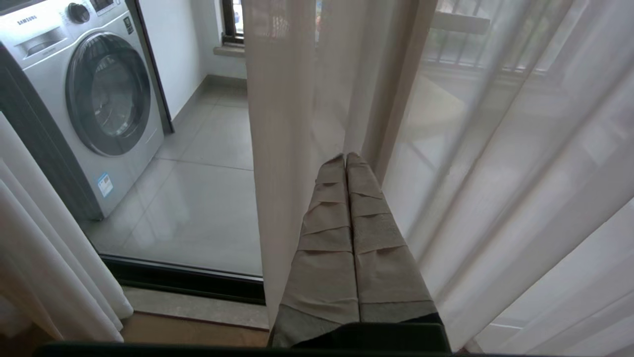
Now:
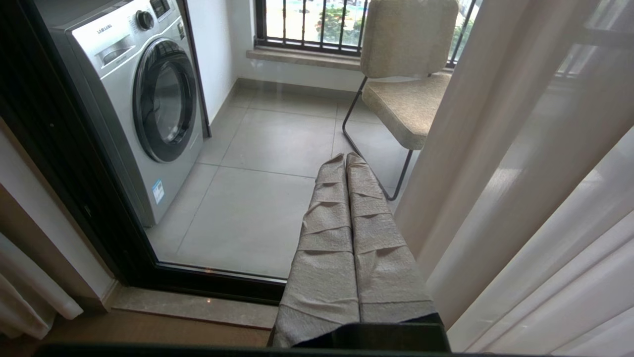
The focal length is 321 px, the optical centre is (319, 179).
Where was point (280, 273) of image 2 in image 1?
[226, 269]
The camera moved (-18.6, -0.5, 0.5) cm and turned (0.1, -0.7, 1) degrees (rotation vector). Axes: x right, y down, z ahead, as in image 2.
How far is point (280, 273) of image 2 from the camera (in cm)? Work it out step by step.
In image 1: (226, 269)
Lens distortion: small
Without the rotation = (226, 269) rotated by (-0.1, 0.7, -1) degrees = (232, 271)
Parallax in x = 232 - 280 = -48 px
Pixels from centre = 232 - 319 = -87 px
Depth = (focal length * move right - pixels from centre * move ahead) / parallax = (321 * (-18.6) - (-87) * 0.5) / (-48) = (-5970.6 - (-43.5)) / (-48) = -5927.1 / (-48) = 123.5 cm
